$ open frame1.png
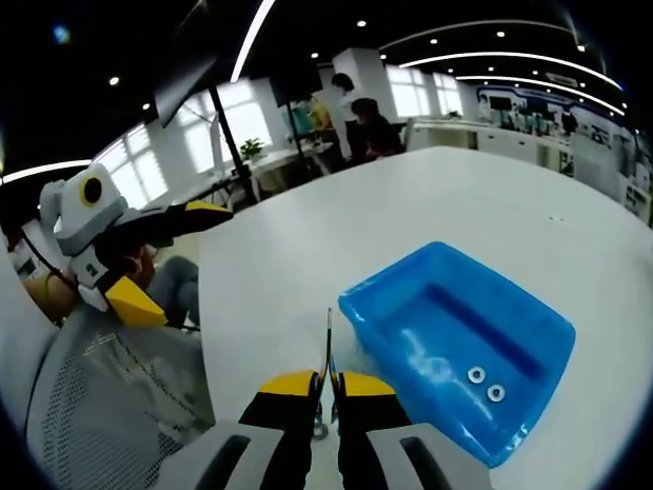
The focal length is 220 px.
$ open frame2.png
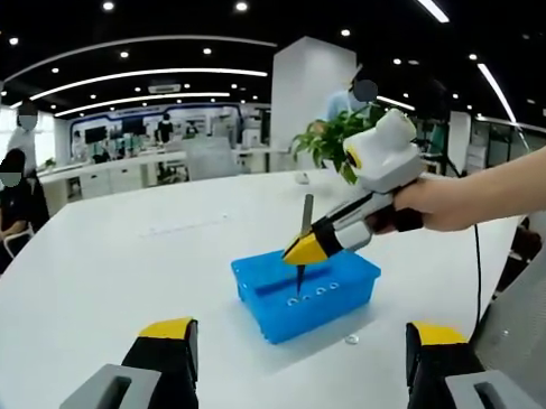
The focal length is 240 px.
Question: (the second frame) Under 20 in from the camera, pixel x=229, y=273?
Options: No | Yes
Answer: Yes

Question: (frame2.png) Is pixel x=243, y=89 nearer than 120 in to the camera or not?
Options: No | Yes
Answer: No

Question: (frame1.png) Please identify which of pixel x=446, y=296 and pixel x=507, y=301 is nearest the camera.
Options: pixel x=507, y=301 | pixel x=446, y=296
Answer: pixel x=507, y=301

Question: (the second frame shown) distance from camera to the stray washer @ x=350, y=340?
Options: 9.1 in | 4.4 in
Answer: 9.1 in

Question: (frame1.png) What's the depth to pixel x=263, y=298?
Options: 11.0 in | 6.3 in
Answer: 11.0 in

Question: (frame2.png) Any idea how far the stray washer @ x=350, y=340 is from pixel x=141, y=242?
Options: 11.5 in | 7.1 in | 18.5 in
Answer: 18.5 in

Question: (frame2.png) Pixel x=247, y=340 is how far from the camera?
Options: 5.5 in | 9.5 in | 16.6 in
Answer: 9.5 in

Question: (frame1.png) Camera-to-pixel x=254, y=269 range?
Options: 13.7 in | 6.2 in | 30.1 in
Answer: 13.7 in

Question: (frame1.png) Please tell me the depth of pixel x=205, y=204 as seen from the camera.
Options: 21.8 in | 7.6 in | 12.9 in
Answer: 7.6 in

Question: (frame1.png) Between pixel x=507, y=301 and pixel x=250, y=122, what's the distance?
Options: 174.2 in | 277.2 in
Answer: 174.2 in

